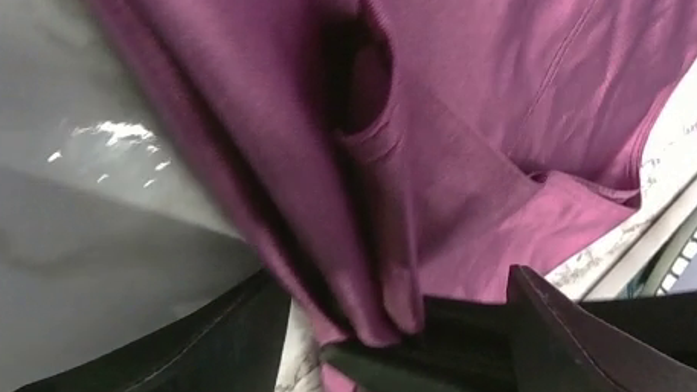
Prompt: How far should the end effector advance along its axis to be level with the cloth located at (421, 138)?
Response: Something like 3.3 cm.

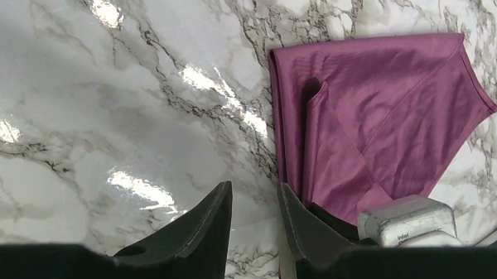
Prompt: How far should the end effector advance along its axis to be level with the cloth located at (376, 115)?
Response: Something like 16.2 cm.

